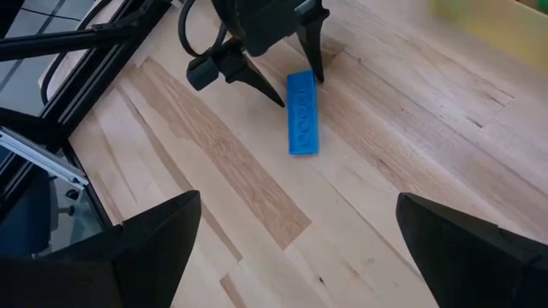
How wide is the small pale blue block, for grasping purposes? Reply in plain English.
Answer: About 33mm, judging by the image.
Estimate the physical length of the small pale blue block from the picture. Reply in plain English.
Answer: It measures roughly 97mm.
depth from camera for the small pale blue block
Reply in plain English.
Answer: The camera is 320mm from the small pale blue block.
